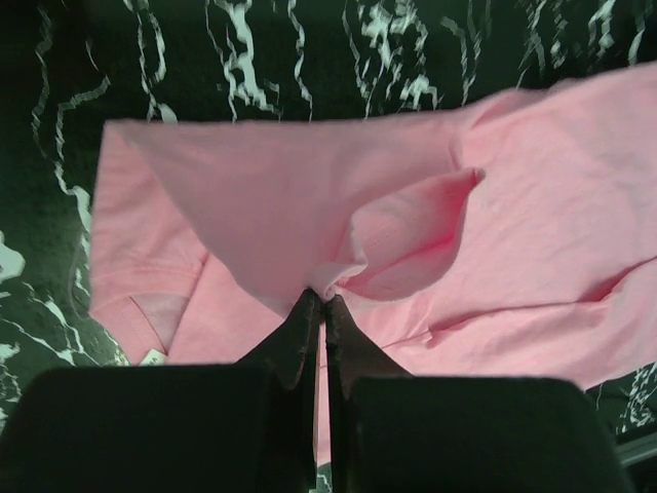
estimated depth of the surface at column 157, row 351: 27.9 centimeters
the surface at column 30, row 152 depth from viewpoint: 23.2 centimeters
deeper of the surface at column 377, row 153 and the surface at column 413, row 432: The surface at column 377, row 153
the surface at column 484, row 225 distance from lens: 34.5 centimeters
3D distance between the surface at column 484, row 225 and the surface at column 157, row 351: 27.8 centimeters
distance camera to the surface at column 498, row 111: 32.0 centimeters
